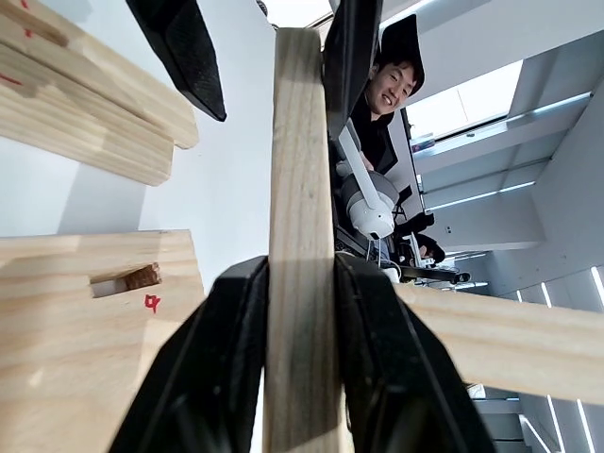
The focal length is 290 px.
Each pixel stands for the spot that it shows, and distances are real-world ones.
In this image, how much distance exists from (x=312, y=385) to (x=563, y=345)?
0.10 m

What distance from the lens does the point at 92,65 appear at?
0.17 m

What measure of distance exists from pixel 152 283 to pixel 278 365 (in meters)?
0.12

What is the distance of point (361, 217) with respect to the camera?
1.991 ft

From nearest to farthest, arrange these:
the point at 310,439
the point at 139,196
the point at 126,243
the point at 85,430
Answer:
the point at 310,439 → the point at 85,430 → the point at 126,243 → the point at 139,196

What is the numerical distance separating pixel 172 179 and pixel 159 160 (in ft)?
0.11

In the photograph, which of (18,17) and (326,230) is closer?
(326,230)

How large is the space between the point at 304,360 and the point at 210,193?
0.735ft

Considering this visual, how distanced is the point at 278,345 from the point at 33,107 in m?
0.17

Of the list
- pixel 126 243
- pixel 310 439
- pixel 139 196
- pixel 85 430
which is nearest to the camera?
pixel 310 439

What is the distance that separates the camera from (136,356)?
0.482 ft

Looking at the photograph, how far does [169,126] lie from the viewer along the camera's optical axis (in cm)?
21.3

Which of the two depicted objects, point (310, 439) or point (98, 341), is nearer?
point (310, 439)

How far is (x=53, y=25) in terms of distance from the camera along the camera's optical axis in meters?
0.15

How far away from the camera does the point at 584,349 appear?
0.10 m

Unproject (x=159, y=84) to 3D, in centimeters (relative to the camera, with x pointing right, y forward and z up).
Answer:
(-10.7, 21.5, 11.8)

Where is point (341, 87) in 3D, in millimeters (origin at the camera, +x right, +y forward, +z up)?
(15, 113, 61)

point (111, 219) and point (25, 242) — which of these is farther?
point (111, 219)

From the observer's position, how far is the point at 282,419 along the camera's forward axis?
75 mm

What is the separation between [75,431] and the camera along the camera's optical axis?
0.12m

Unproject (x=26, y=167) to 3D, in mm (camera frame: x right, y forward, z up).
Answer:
(-144, 149, 39)

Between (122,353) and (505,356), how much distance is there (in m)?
0.17

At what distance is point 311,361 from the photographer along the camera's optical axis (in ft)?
0.26
